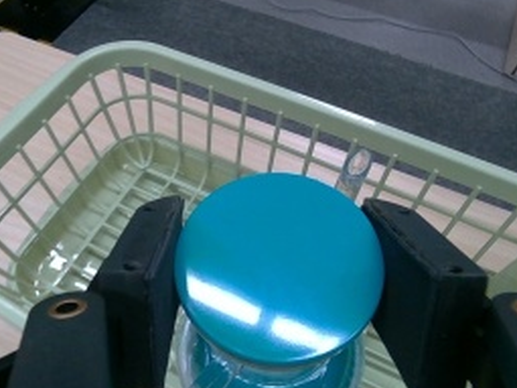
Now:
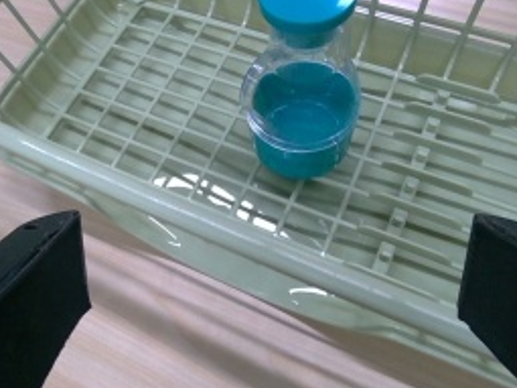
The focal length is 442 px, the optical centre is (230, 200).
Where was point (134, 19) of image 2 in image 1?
[137, 181]
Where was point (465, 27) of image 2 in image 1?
hidden
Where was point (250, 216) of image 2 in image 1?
hidden
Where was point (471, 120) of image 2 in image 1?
hidden
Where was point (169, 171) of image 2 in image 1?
hidden
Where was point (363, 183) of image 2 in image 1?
hidden
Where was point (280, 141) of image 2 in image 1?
hidden
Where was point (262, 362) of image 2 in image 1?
out of view
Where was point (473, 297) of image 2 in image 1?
on the gripper
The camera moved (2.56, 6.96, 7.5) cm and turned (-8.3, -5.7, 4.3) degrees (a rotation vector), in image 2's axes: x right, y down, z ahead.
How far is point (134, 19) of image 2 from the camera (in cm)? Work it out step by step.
In image 1: (137, 181)
Lens distortion: small
With the camera's turn undone = (137, 181) rotated by (8.3, 5.7, -4.3) degrees = (178, 122)
Shift in y = 122 - 19 = 103 px
Pixels from centre = 122 - 200 = -78 px
Depth = (focal length * move down - pixels from centre * move ahead) / shift = (442 * 6.96 - (-78) * 7.5) / 103 = (3076.32 - (-585)) / 103 = 3661.32 / 103 = 35.5 cm
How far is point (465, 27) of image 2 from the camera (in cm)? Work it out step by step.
In image 1: hidden, so can't triangulate
Estimated depth ≈ 27.0 cm
